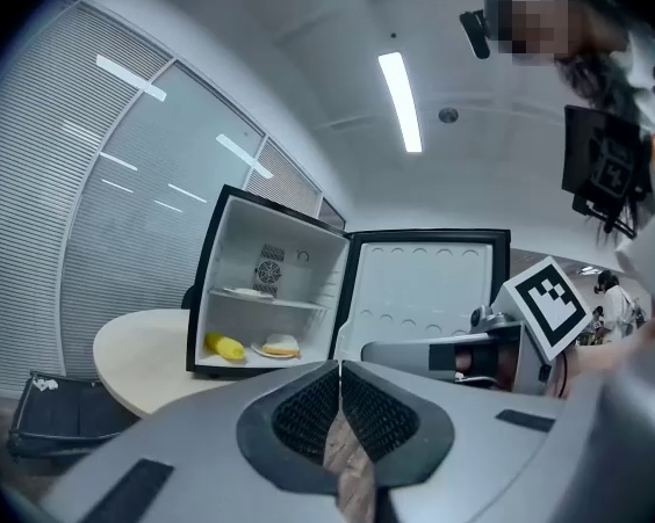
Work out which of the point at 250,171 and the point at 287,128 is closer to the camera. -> the point at 250,171
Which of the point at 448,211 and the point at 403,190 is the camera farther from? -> the point at 403,190
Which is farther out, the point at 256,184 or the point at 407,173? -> the point at 407,173
